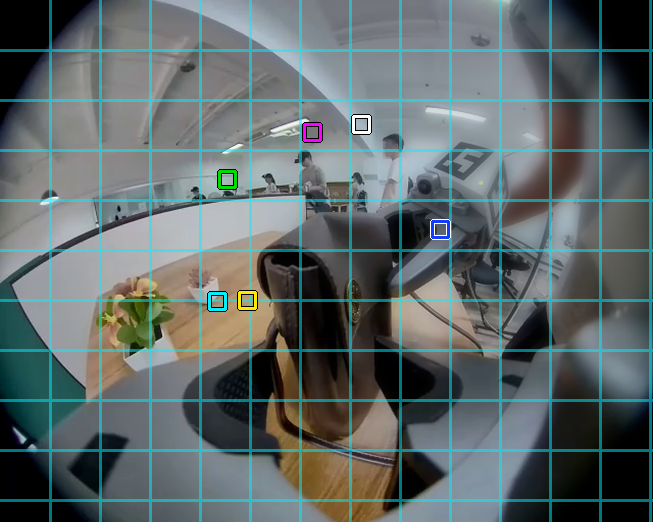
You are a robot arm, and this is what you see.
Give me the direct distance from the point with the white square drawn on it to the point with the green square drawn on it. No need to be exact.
The distance from the point with the white square drawn on it to the point with the green square drawn on it is 5.2 m.
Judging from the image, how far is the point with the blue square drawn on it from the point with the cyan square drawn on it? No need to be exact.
The point with the blue square drawn on it and the point with the cyan square drawn on it are 0.4 m apart.
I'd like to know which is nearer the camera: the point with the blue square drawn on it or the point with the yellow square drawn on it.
Comparing the point with the blue square drawn on it with the point with the yellow square drawn on it, the nearer to the camera is the point with the blue square drawn on it.
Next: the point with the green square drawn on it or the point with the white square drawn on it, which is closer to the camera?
Between the point with the white square drawn on it and the point with the green square drawn on it, the nearer to the camera turns out to be the point with the white square drawn on it.
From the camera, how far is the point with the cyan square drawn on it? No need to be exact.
The point with the cyan square drawn on it appears at a camera distance of 0.3 m.
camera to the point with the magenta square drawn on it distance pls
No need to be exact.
The depth at the point with the magenta square drawn on it is 3.9 m.
